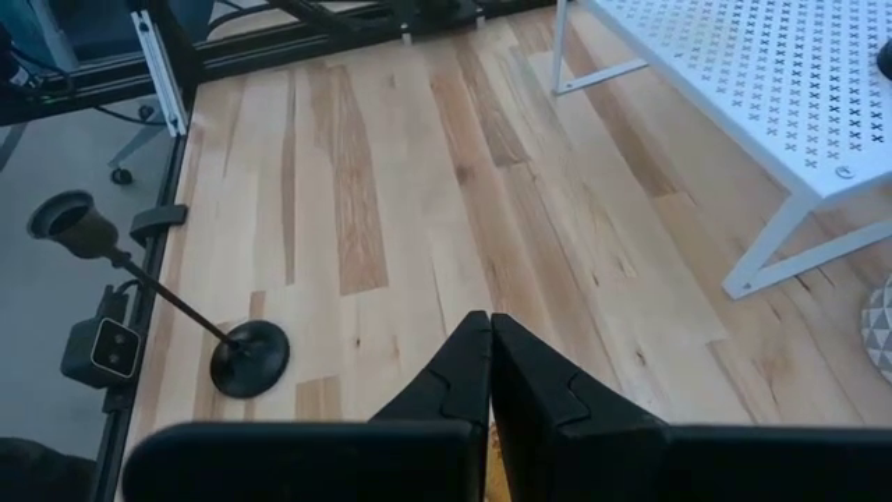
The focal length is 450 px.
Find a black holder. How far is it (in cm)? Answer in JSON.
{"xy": [252, 354], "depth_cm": 38.0}
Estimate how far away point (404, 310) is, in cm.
40.6
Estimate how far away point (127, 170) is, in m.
1.865
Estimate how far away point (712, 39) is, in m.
0.351
